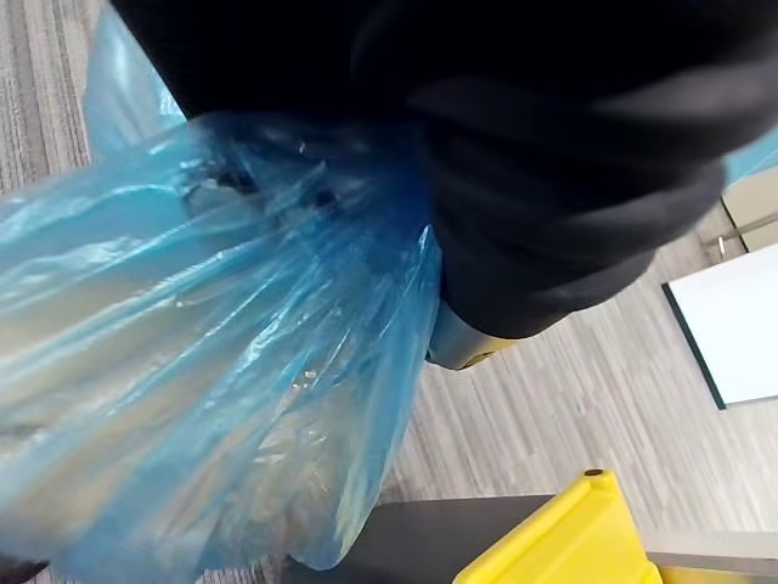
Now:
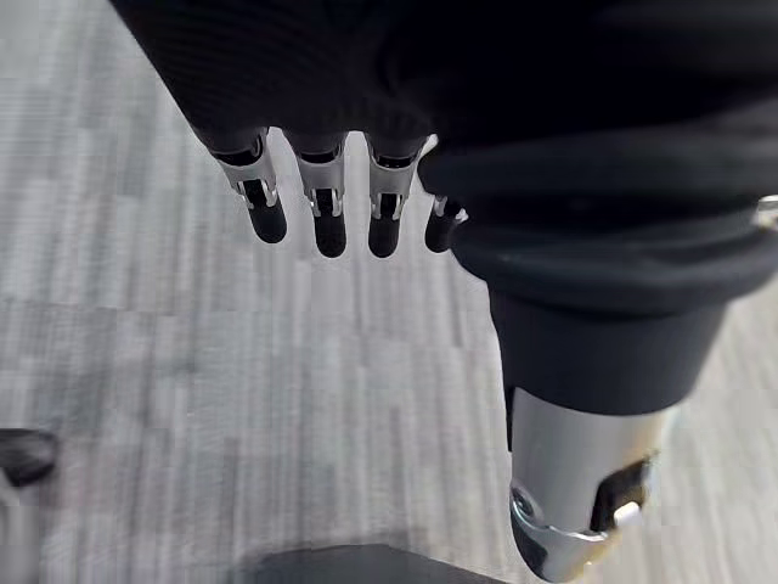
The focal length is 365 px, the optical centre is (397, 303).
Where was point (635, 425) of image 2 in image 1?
moved
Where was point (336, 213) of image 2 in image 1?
moved
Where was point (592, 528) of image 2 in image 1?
moved
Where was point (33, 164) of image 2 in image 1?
out of view
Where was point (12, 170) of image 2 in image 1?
out of view
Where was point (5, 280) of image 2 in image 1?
out of view
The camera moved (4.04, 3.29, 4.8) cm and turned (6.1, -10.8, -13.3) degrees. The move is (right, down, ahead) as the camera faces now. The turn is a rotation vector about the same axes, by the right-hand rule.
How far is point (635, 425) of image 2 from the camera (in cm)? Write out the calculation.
Same point in image 1: it moved, so can't triangulate
Depth ≈ 7.2 cm
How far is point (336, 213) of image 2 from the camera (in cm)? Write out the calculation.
Same point in image 1: it moved, so can't triangulate
Depth ≈ 16.3 cm
